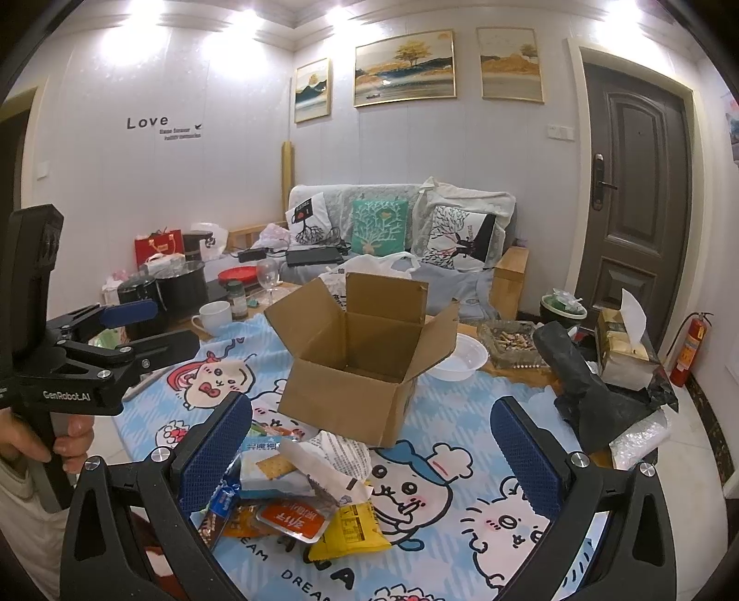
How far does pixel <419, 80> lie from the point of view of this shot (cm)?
Relative to the camera, pixel <419, 80> sits at a depth of 142.5 cm.
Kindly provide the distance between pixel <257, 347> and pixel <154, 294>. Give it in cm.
The straight-line distance between pixel <257, 347> and pixel <154, 294> is 33.0 cm.
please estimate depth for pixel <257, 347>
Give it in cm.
In this image, the depth of pixel <257, 347> is roughly 56.1 cm.
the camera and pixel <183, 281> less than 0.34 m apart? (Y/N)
N
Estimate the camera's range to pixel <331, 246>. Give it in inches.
The z-distance from the camera to pixel <331, 246> is 76.2 in.
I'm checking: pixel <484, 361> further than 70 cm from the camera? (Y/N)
N
